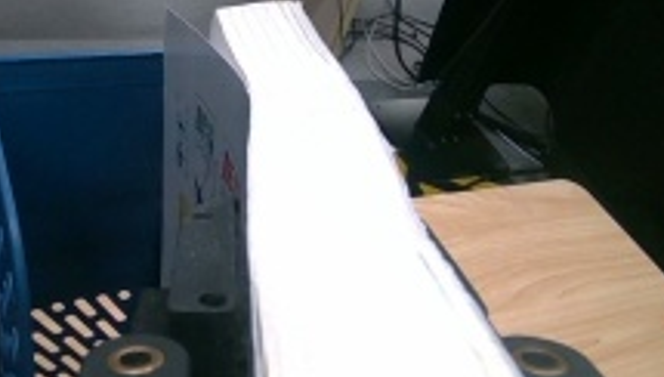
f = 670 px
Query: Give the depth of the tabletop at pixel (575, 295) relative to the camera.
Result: Approximately 25.0 inches.
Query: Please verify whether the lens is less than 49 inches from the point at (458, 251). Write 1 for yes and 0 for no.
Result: 1
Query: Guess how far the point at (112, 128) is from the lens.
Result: The camera is 9.3 inches from the point at (112, 128).
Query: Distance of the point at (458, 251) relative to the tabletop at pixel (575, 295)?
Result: 4.4 inches
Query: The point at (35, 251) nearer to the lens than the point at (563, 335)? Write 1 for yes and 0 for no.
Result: 1
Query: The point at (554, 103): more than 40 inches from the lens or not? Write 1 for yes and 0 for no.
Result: 1
